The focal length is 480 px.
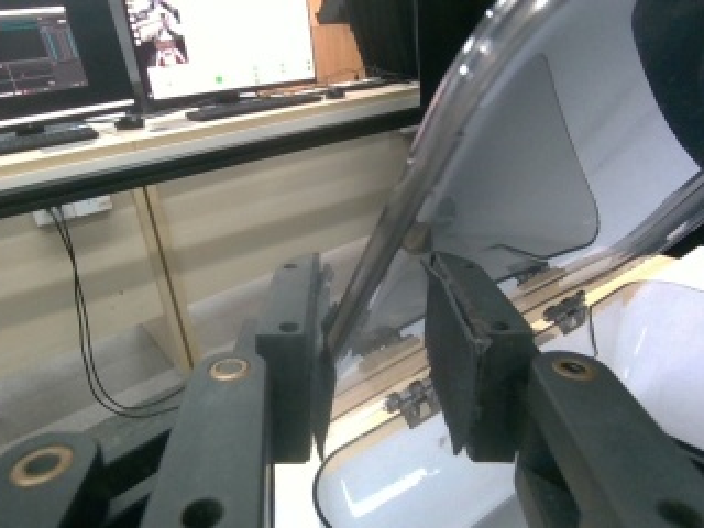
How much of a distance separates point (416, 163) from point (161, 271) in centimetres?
133.7

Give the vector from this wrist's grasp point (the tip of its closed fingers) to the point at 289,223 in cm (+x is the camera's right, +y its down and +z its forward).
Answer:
(-20.9, -13.9, 142.7)

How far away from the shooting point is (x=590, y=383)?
6.4 cm

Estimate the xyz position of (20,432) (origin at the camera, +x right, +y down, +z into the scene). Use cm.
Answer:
(-93.5, 47.5, 129.2)

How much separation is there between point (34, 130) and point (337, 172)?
906mm

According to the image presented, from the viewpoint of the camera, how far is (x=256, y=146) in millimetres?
972

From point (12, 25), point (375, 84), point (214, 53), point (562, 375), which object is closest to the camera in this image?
point (562, 375)

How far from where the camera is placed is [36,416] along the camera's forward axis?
4.423 ft

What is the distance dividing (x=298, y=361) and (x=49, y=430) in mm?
1552

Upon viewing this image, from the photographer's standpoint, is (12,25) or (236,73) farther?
(236,73)

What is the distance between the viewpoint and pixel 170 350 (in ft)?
4.880

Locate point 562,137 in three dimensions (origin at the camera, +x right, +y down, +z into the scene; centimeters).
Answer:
(5.5, -3.3, 12.8)

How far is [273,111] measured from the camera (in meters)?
1.410

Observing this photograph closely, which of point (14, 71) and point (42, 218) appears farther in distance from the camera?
point (14, 71)

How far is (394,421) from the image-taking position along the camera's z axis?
19.0cm

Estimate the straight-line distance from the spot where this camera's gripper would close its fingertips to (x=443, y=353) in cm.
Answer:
2.8

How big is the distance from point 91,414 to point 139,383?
6.09 inches

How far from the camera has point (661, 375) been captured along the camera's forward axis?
0.282 m

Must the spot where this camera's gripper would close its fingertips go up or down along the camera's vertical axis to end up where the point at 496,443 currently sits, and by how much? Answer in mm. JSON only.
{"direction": "down", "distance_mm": 22}

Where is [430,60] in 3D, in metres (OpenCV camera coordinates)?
(0.195, -0.512, 1.209)

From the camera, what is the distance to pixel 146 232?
1251 mm

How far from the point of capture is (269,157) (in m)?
0.996

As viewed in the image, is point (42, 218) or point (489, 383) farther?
point (42, 218)

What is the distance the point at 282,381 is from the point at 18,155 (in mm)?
1333

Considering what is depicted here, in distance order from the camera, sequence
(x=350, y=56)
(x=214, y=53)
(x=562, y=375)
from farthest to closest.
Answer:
(x=350, y=56)
(x=214, y=53)
(x=562, y=375)

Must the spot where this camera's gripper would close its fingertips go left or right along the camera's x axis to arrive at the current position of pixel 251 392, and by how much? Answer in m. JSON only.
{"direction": "left", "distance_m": 0.017}

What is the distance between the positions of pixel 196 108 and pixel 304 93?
373mm
